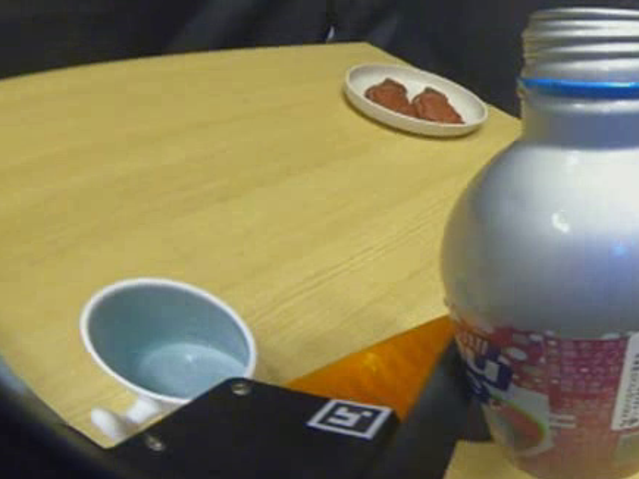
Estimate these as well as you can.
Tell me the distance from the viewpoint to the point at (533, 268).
It's about 8.3 cm away.
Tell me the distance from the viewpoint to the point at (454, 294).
It's about 10.4 cm away.
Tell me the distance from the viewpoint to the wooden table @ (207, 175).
It's about 46.0 cm away.
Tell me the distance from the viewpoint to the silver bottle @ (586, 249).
It's about 7.6 cm away.
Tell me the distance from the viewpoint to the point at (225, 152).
It's about 50.3 cm away.
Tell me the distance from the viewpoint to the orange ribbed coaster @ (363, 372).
It's about 12.5 cm away.
